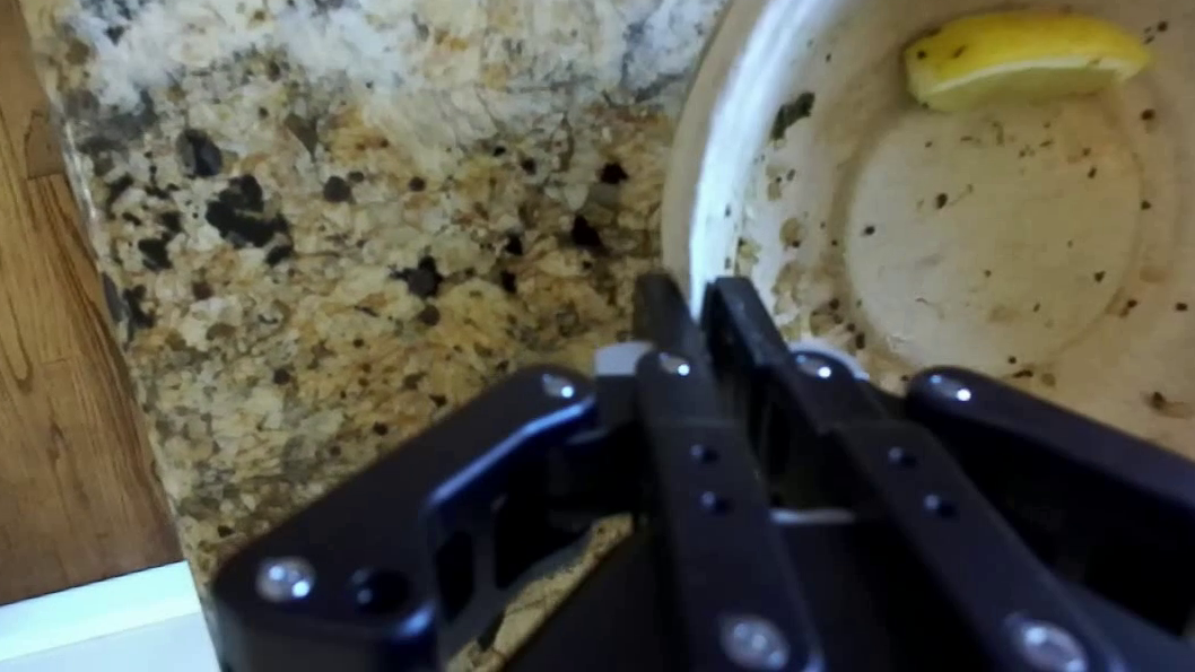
Question: The lemon wedge at pixel <1025, 62> — real length in cm? Just the number.
Answer: 6

Question: 0.88cm of clearance, enough for the lemon wedge at pixel <1025, 62>?
Answer: No

